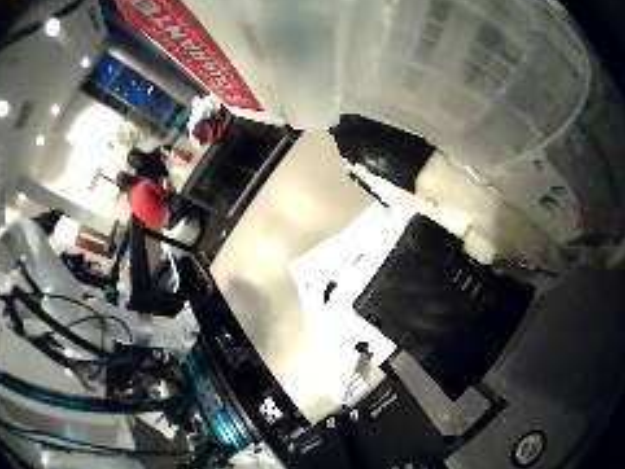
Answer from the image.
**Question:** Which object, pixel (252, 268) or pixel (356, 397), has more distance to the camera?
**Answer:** Pixel (252, 268)

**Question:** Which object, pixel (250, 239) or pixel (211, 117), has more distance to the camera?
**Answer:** Pixel (211, 117)

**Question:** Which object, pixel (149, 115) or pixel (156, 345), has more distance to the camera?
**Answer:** Pixel (149, 115)

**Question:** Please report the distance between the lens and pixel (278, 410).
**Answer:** 32.8 cm

